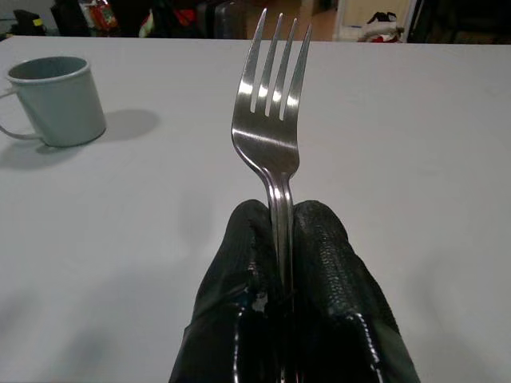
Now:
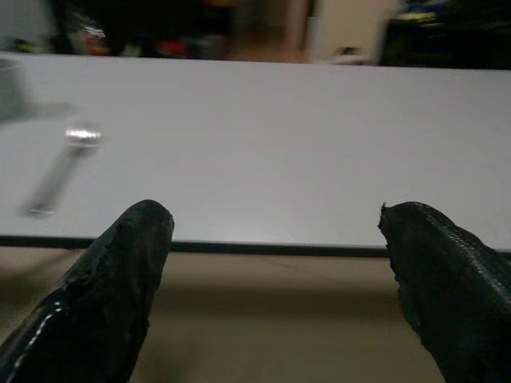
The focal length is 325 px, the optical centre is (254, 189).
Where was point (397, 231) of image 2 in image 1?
on the gripper
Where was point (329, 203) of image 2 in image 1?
out of view
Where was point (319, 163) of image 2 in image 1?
out of view
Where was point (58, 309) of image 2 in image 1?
on the gripper
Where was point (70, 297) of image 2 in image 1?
on the gripper
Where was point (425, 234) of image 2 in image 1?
on the gripper
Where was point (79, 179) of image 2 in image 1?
hidden
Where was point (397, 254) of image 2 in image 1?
on the gripper
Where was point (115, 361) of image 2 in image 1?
on the gripper
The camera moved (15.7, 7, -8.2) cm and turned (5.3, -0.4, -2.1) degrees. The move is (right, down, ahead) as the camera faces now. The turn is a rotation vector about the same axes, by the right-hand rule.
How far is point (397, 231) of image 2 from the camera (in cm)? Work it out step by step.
In image 1: it moves with the camera, so can't triangulate
Estimated depth ≈ 9.4 cm
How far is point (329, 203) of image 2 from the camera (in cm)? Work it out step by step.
In image 1: out of view, so can't triangulate
Estimated depth ≈ 30.7 cm
